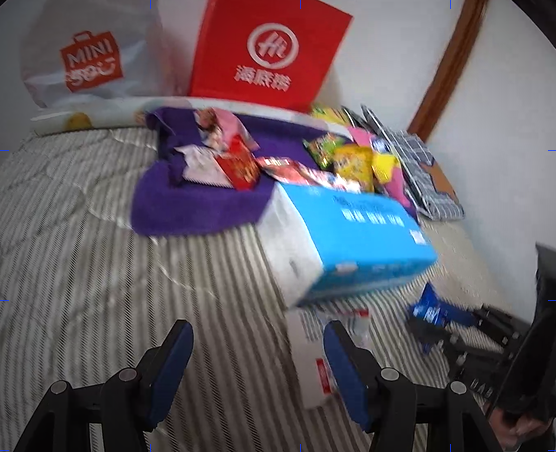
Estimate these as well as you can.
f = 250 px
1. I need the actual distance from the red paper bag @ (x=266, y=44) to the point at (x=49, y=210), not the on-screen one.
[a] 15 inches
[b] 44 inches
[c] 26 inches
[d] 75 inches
[a]
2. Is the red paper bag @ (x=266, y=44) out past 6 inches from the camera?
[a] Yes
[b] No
[a]
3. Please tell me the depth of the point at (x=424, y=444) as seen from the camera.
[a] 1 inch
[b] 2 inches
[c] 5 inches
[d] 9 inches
[c]
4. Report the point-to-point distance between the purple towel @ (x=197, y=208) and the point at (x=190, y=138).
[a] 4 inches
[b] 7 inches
[b]
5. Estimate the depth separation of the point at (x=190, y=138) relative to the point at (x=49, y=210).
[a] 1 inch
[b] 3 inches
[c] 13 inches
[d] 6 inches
[d]
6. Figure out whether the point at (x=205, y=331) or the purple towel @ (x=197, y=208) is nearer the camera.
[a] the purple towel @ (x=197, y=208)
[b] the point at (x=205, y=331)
[b]
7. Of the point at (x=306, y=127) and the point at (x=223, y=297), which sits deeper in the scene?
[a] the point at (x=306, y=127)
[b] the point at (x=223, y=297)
[a]
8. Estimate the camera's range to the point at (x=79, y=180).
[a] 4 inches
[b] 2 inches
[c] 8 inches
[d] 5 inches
[c]
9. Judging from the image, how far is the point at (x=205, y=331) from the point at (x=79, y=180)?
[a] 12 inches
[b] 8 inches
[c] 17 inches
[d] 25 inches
[b]
